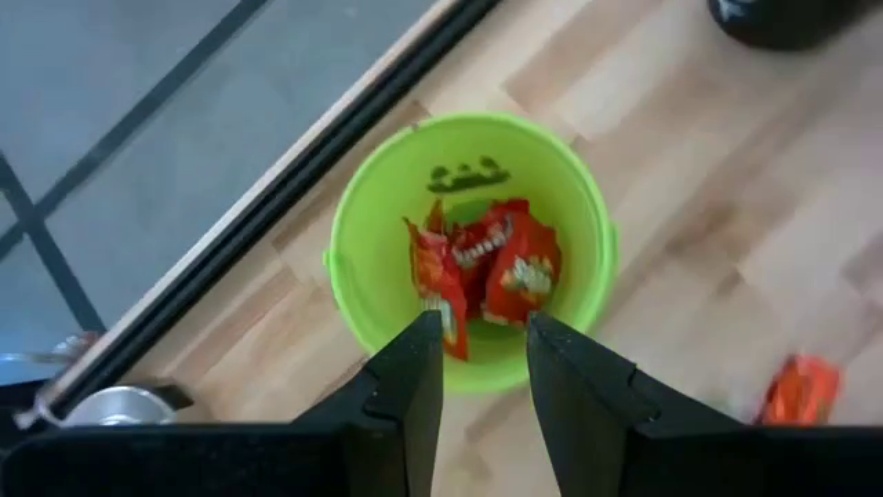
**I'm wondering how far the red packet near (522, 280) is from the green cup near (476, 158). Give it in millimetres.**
approx. 83 millimetres

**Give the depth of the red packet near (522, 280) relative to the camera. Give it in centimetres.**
approx. 27 centimetres

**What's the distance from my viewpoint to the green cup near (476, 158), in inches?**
approx. 11 inches

